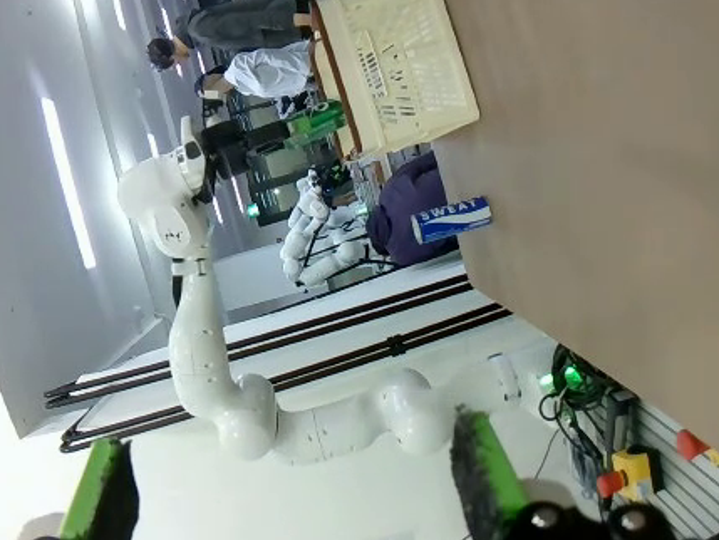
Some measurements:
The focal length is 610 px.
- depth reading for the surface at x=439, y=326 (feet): 6.0
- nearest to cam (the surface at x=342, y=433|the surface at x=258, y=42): surface at x=342, y=433
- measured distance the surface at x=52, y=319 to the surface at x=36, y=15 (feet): 6.8
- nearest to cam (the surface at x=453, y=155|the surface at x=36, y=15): surface at x=453, y=155
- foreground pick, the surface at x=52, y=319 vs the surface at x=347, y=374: surface at x=347, y=374
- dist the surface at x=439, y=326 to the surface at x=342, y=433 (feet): 2.5
